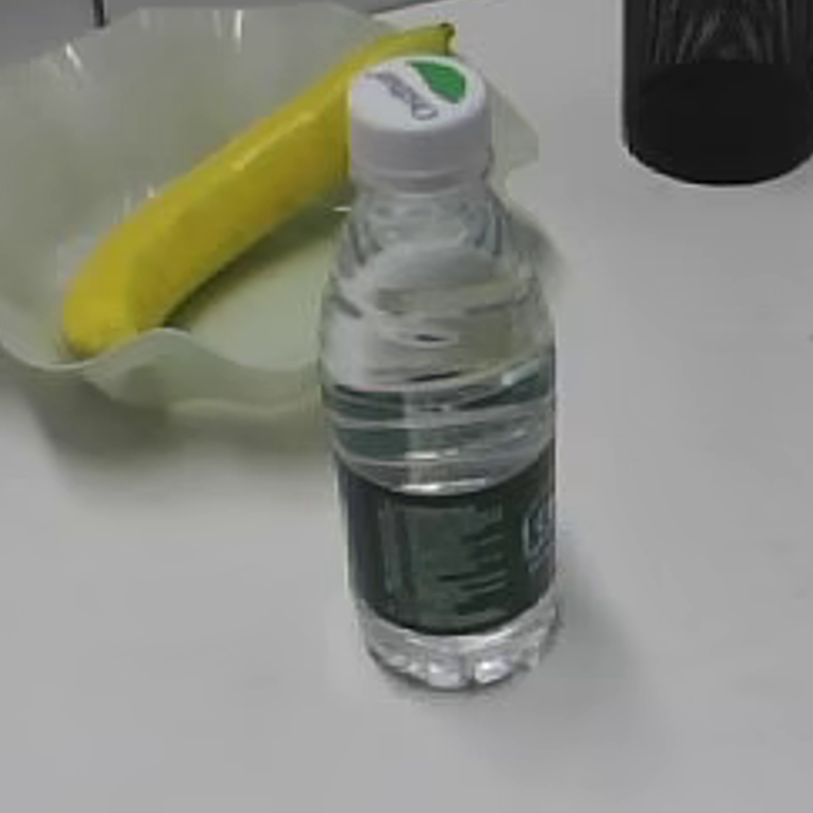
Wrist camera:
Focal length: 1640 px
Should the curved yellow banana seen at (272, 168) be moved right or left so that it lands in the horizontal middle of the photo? right
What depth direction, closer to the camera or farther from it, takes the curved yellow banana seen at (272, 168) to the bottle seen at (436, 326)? closer
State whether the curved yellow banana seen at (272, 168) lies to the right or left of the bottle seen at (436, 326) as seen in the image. left
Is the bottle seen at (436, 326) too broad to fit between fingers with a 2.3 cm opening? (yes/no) yes
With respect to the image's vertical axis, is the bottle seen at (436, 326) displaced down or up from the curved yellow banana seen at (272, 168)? down
